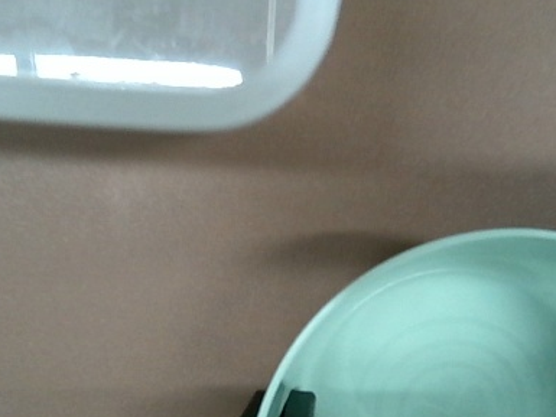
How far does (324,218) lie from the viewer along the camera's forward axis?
0.510ft

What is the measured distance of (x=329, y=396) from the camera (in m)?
0.163

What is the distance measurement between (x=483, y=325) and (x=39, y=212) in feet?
0.429

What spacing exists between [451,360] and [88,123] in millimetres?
124

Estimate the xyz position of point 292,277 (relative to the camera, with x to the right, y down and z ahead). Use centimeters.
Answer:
(0.4, 2.0, 15.7)

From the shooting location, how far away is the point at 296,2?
0.499ft

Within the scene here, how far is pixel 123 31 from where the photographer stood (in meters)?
0.157

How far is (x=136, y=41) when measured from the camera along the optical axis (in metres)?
0.157

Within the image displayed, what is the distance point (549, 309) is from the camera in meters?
0.153

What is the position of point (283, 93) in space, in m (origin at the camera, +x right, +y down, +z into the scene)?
(0.002, -0.031, 0.154)

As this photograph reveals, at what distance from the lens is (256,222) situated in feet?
0.514

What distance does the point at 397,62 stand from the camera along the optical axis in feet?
0.494

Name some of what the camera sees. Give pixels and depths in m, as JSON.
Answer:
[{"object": "bowl", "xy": [524, 388], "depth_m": 0.161}]

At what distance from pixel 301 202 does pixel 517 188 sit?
6.0 centimetres

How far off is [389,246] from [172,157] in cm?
6.5
